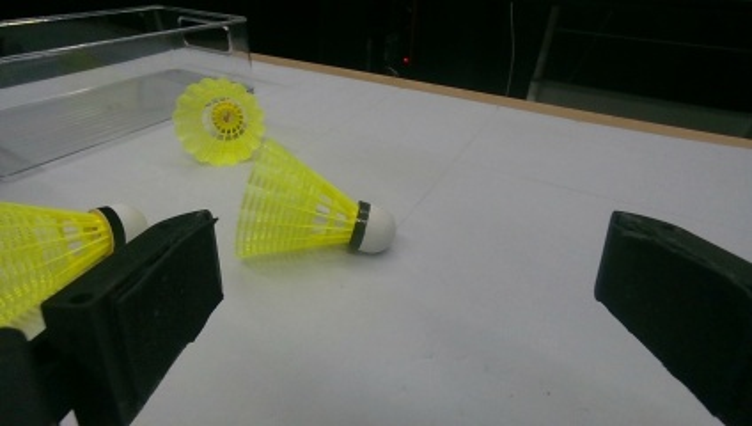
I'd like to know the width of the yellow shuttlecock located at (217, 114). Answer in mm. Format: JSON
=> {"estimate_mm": 62}
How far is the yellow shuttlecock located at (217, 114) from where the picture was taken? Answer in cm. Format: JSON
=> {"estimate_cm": 29.3}
